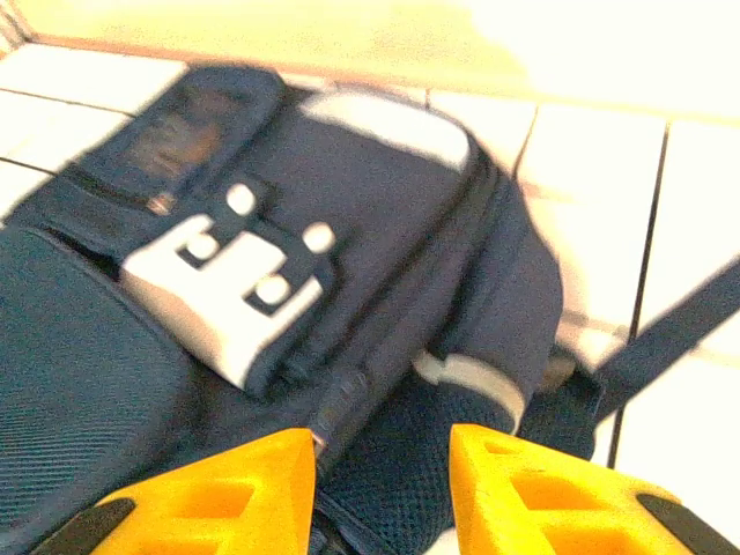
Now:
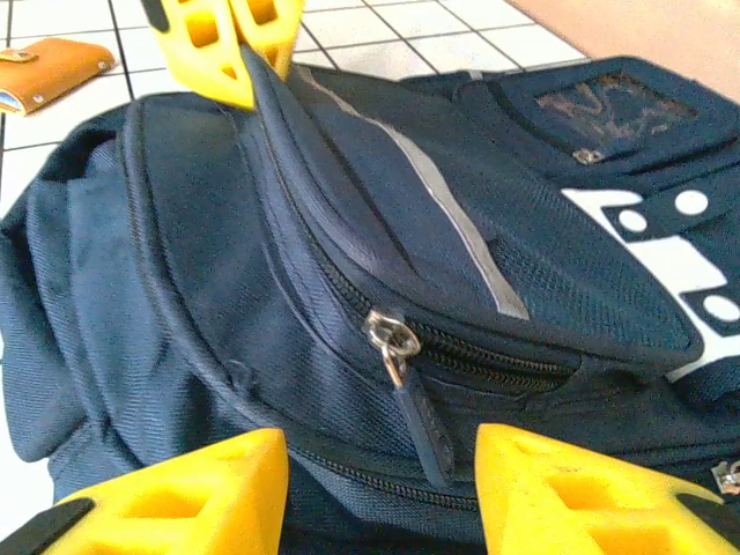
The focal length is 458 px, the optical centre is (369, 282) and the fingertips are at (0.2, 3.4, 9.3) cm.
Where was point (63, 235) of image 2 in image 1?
out of view
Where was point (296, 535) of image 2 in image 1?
out of view
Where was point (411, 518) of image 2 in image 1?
out of view
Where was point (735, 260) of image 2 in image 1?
[292, 226]
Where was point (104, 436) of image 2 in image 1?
out of view
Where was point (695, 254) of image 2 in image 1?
[260, 243]
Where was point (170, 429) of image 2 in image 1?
out of view
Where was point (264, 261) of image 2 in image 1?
out of view
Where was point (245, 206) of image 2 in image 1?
out of view
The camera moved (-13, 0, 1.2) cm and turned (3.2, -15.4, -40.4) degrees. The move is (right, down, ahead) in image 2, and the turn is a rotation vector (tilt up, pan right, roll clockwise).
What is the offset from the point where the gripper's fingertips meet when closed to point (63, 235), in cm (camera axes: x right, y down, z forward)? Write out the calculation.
Same point in image 1: out of view, so can't triangulate
Depth by eye ≈ 15.6 cm
Right of the camera ≈ -10.6 cm
Down from the camera ≈ -1.6 cm
From the fingertips = (right, down, depth) - fingertips = (-10.6, -1.6, 15.6) - (0.2, 3.4, 9.3) = (-10.8, -5.0, 6.3) cm
Would the fingertips close on that exact spot? no
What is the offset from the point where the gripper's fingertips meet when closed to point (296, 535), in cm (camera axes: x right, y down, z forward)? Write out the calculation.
Same point in image 1: out of view, so can't triangulate
Depth by eye ≈ 11.8 cm
Right of the camera = (x - centre x) * depth / focal length = (296 - 369) * 11.8 / 458 = -1.9 cm
Down from the camera = (y - centre y) * depth / focal length = (535 - 282) * 11.8 / 458 = 6.5 cm
From the fingertips = (right, down, depth) - fingertips = (-1.9, 6.5, 11.8) - (0.2, 3.4, 9.3) = (-2.1, 3.1, 2.5) cm
Would the fingertips close on that exact spot? no
